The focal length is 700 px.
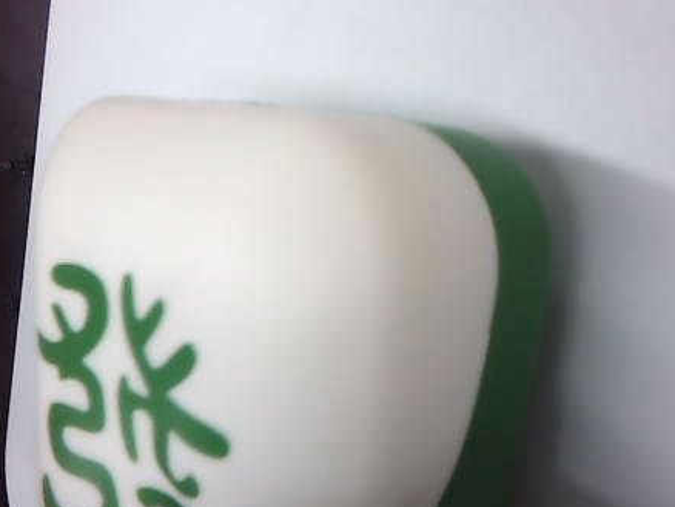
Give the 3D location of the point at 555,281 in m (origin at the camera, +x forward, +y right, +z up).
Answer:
(0.120, 0.037, -0.005)

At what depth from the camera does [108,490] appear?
109 millimetres

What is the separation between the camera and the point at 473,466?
0.360 ft

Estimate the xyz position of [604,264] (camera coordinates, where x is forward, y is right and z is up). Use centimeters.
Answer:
(11.5, 4.4, -0.2)

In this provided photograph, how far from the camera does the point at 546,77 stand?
4.74 inches

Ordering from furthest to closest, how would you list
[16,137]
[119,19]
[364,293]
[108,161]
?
1. [16,137]
2. [119,19]
3. [108,161]
4. [364,293]

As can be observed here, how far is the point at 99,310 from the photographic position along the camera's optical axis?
0.350 feet

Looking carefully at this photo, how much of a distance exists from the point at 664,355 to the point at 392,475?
49mm

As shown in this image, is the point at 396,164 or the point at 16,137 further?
the point at 16,137

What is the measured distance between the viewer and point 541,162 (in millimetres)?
121

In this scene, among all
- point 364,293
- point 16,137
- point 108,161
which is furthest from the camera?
point 16,137

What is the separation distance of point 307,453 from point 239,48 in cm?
12.0

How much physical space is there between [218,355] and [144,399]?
17mm

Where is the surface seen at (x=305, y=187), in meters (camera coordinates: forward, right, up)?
(0.092, -0.004, 0.009)

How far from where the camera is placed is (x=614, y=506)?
0.115 metres

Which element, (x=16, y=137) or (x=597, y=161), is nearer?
(x=597, y=161)

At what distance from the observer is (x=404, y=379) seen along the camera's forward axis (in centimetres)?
8.9

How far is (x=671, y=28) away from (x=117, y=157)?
3.37 inches

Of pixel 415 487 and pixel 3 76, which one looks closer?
pixel 415 487

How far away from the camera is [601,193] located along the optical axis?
0.115 metres

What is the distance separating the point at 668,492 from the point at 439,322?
5.0 centimetres

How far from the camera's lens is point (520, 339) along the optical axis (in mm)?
111

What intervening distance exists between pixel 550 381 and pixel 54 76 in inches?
7.99
